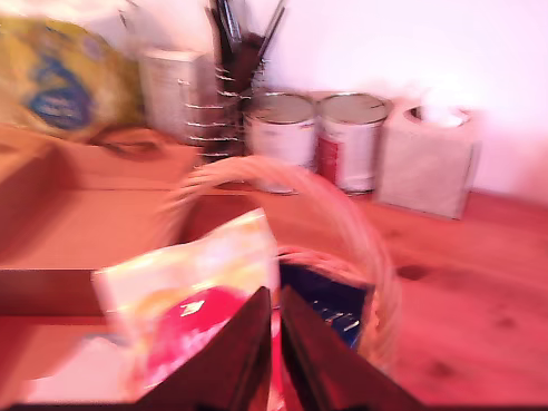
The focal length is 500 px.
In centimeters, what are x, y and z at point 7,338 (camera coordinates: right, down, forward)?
(-26.9, 13.4, 50.9)

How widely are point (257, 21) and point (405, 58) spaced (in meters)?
0.220

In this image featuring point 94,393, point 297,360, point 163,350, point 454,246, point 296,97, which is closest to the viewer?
point 297,360

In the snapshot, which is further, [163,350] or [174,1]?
[174,1]

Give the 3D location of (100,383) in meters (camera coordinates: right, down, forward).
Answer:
(-0.158, 0.163, 0.464)

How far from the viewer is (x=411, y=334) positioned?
20.03 inches

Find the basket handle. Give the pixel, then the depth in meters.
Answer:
(237,172), 0.288 meters

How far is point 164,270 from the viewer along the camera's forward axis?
345 mm

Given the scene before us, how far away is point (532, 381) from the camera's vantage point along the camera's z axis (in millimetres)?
465

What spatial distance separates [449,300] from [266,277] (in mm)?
282

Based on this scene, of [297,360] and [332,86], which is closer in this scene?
[297,360]

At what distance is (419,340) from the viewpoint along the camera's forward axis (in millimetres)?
503

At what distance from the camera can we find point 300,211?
0.688 m

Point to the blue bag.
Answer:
[320, 306]

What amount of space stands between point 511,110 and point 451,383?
1.224ft

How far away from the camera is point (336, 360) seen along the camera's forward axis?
0.092m

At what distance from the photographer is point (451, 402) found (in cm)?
44.6

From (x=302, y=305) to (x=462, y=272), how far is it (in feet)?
1.687

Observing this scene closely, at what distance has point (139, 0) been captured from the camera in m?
0.795
